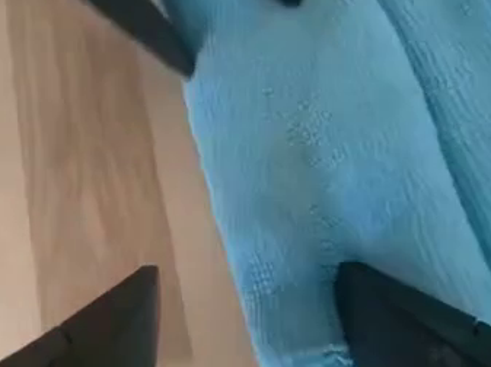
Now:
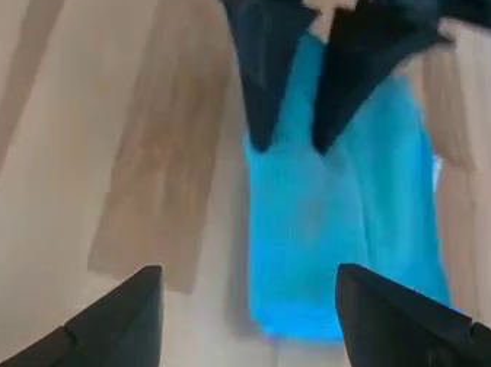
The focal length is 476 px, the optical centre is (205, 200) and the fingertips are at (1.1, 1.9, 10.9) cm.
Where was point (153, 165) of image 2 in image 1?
[74, 190]
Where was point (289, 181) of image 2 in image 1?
[244, 94]
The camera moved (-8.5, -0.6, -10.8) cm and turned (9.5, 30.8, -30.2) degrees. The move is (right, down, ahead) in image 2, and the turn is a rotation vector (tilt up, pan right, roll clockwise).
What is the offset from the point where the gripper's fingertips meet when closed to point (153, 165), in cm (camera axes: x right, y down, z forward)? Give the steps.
In image 1: (74, 190)
Lens distortion: small
Without the rotation = (74, 190) rotated by (-9.5, -30.8, 30.2) degrees = (-262, 105)
Parallax in x = -262 - 153 = -415 px
Pixels from centre = -262 - 205 = -467 px
Depth = (focal length · move right - pixels from centre · move ahead) / parallax = (476 · (-8.5) - (-467) · (-10.8)) / (-415) = (-4046 - 5043.6) / (-415) = -9089.6 / (-415) = 21.9 cm
Right of the camera = (x - centre x) · depth / focal length = (153 - 205) · 21.9 / 476 = -2.4 cm
Down from the camera = (y - centre y) · depth / focal length = (165 - 200) · 21.9 / 476 = -1.6 cm
Offset = (right, down, depth) - fingertips = (-2.4, -1.6, 21.9) - (1.1, 1.9, 10.9) = (-3.5, -3.5, 11.0) cm
Would the fingertips close on that exact spot? no
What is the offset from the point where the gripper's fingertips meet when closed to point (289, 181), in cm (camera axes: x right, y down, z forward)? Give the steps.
In image 1: (244, 94)
Lens distortion: small
Without the rotation = (244, 94) rotated by (-9.5, -30.8, 30.2) degrees = (19, 133)
Parallax in x = 19 - 289 = -270 px
Pixels from centre = 19 - 205 = -186 px
Depth = (focal length · move right - pixels from centre · move ahead) / parallax = (476 · (-8.5) - (-186) · (-10.8)) / (-270) = (-4046 - 2008.8) / (-270) = -6054.8 / (-270) = 22.4 cm
Right of the camera = (x - centre x) · depth / focal length = (289 - 205) · 22.4 / 476 = 4.0 cm
Down from the camera = (y - centre y) · depth / focal length = (181 - 200) · 22.4 / 476 = -0.9 cm
Offset = (right, down, depth) - fingertips = (4.0, -0.9, 22.4) - (1.1, 1.9, 10.9) = (2.9, -2.8, 11.5) cm
Would the fingertips close on that exact spot? no
